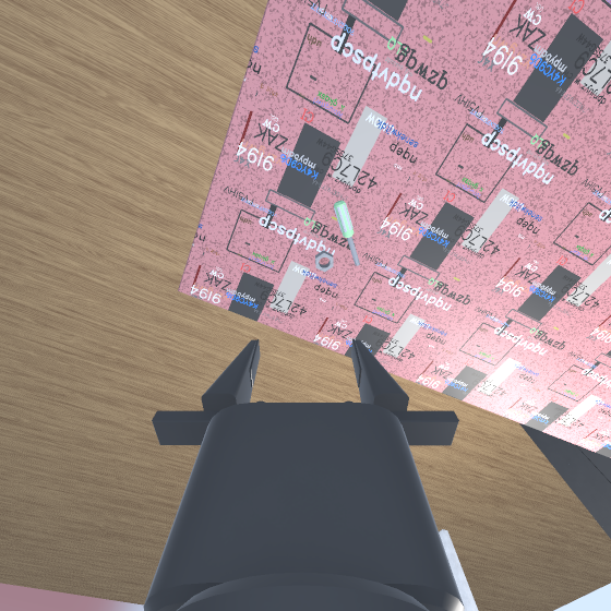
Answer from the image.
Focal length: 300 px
The distance from point (446,271) to the screwdriver seen at (346,227) is 17.9 cm.
Between point (150,228) and the screwdriver seen at (346,227), the one lying at greater depth is point (150,228).
From the viewpoint of this photo, point (446,271) is 46.6 cm away.
Point (435,386) sits 57.8 cm from the camera.
Between the nut seen at (325,266) and point (493,71), the distance is 30.2 cm.
